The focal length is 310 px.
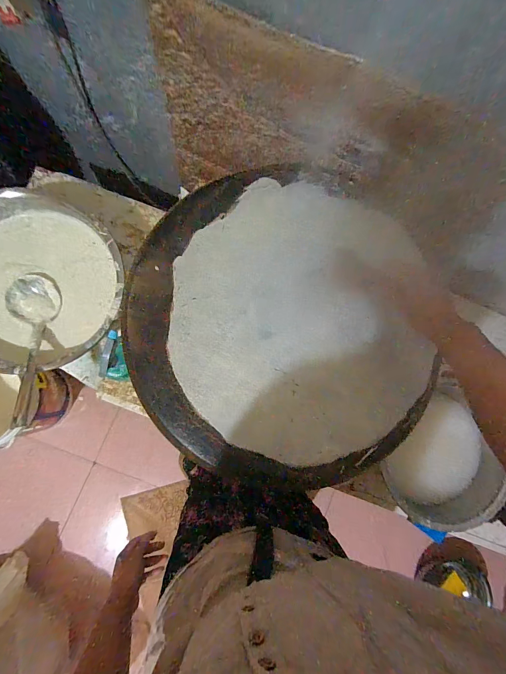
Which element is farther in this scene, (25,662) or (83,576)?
(83,576)

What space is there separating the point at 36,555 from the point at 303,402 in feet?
4.093

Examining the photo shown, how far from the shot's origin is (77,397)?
1257mm

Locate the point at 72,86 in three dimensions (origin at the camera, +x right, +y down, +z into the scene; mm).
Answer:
(-396, -544, 751)

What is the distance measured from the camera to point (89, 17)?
677 millimetres

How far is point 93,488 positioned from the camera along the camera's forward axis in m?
1.223

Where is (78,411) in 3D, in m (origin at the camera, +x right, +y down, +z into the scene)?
(-0.719, 0.321, 1.258)

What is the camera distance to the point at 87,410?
4.172 feet

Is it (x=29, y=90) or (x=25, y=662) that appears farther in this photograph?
(x=25, y=662)

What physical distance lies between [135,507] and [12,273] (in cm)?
96.6

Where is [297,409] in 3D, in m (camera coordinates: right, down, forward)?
(0.074, 0.122, 0.486)

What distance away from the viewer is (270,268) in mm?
536

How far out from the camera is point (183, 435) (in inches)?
18.59

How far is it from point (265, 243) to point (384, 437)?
0.387 meters

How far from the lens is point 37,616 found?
0.933 m

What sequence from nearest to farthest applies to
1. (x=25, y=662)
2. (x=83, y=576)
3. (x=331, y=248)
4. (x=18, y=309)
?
(x=331, y=248)
(x=18, y=309)
(x=25, y=662)
(x=83, y=576)

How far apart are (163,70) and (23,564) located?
1.480 meters

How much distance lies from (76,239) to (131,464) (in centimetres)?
94.6

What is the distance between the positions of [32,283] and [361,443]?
769 millimetres

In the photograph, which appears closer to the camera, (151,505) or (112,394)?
(112,394)

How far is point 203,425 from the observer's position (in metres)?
0.477

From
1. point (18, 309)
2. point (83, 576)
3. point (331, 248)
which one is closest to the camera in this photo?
point (331, 248)

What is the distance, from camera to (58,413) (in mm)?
1197
